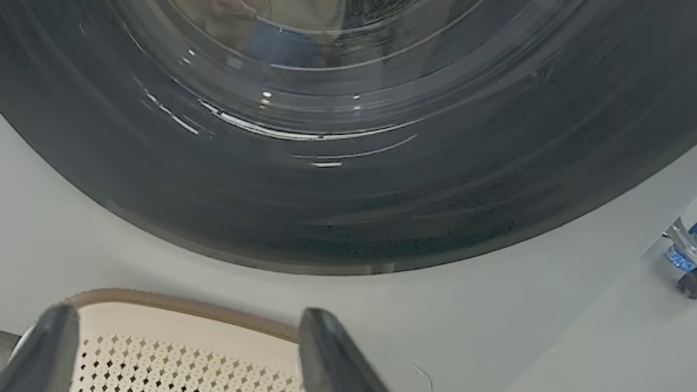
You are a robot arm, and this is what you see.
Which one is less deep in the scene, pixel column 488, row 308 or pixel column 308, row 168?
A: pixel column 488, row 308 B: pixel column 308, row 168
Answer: B: pixel column 308, row 168
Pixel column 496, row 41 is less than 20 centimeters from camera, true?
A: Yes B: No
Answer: B: No
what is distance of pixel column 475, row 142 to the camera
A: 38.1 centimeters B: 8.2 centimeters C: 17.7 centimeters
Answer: A: 38.1 centimeters
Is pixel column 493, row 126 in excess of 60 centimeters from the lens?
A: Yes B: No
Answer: B: No
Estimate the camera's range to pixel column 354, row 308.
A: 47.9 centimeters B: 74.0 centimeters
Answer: A: 47.9 centimeters
